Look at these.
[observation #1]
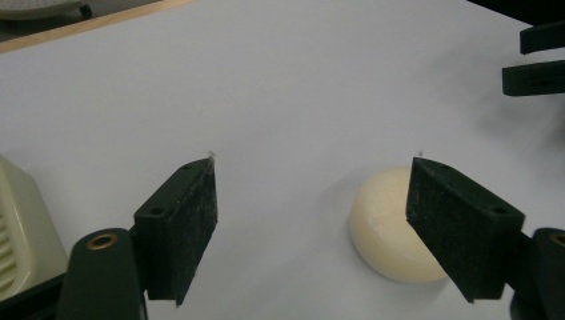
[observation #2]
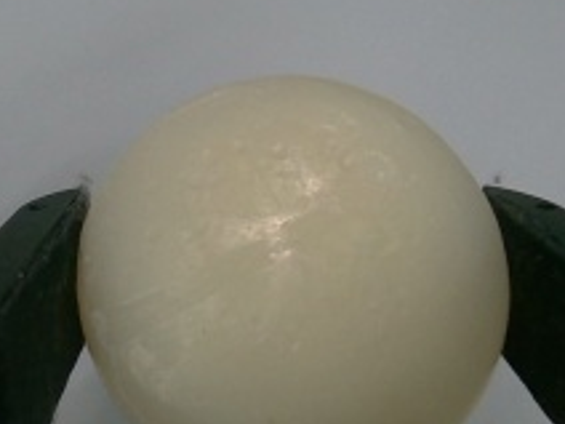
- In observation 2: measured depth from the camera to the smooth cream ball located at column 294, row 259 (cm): 7.5
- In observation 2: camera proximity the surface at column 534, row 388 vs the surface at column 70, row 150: surface at column 534, row 388
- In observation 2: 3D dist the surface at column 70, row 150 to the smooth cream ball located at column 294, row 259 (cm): 10.5
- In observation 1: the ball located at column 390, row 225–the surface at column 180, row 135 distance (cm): 17.1
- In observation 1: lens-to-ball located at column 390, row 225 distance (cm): 15.5
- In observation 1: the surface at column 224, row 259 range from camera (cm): 17.4
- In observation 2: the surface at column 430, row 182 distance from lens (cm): 8.3
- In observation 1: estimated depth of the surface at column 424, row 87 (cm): 28.3
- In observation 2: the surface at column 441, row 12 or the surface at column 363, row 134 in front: surface at column 363, row 134
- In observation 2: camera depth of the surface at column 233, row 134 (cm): 8.3
